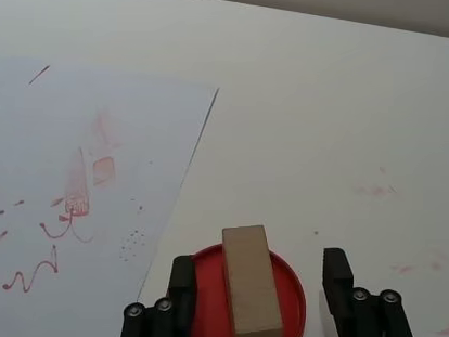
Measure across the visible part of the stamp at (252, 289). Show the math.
Real size ≈ 1.7 cm
Opposite edges: (229, 293), (275, 287)
Apparent size = √((275 − 229)² + (293 − 287)²) = 46 px
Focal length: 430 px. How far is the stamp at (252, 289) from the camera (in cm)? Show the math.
Distance from the camera = focal length × real size ÷ apparent size = 430 × 1.7 ÷ 46 = 15.9 cm
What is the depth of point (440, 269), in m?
0.226
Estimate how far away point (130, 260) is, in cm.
21.5
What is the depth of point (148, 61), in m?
0.311
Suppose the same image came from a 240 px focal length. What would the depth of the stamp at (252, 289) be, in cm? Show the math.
Distance from the camera = focal length × real size ÷ apparent size = 240 × 1.7 ÷ 46 = 8.9 cm
